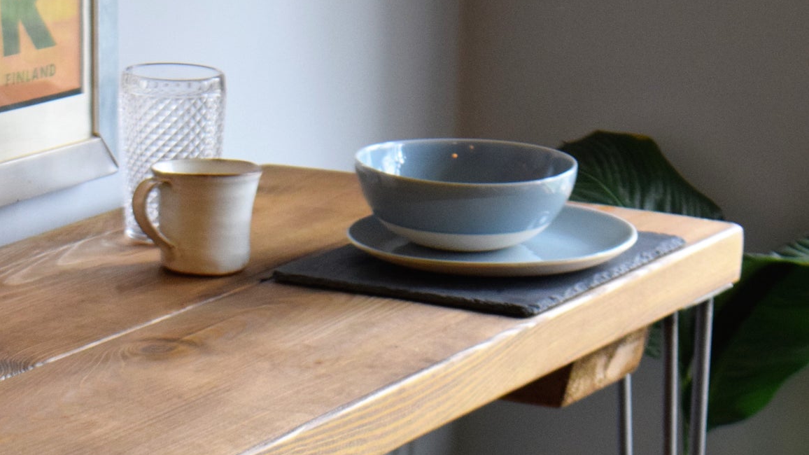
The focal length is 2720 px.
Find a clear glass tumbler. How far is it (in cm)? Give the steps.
Position in the image: (167, 121)
Endpoints: (124, 227), (192, 64)
Size in the image = √((192 − 124)² + (227 − 64)²) = 177 px
Real size ≈ 14.0 cm
Depth = focal length × real size / size in the image = 2720 × 14.0 / 177 = 215.1 cm
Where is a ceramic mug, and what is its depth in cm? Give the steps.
Position in the image: (201, 213)
Endpoints: (181, 159), (220, 274)
Size in the image = √((220 − 181)² + (274 − 159)²) = 121 px
Real size ≈ 9.0 cm
Depth = focal length × real size / size in the image = 2720 × 9.0 / 121 = 202.3 cm
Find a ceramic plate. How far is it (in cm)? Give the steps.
Position in the image: (524, 258)
Endpoints: (353, 244), (636, 239)
Size in the image = √((636 − 353)² + (244 − 239)²) = 283 px
Real size ≈ 21.4 cm
Depth = focal length × real size / size in the image = 2720 × 21.4 / 283 = 205.7 cm
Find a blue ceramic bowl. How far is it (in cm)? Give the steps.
Position in the image: (465, 190)
Endpoints: (362, 187), (569, 192)
Size in the image = √((569 − 362)² + (192 − 187)²) = 207 px
Real size ≈ 15.4 cm
Depth = focal length × real size / size in the image = 2720 × 15.4 / 207 = 202.4 cm
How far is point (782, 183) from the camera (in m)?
2.862
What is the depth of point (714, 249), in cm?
216.6
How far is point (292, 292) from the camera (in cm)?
200.2
